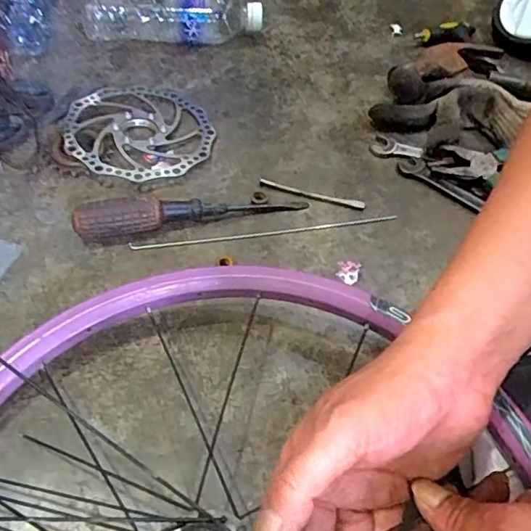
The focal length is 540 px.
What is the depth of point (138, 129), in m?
0.556
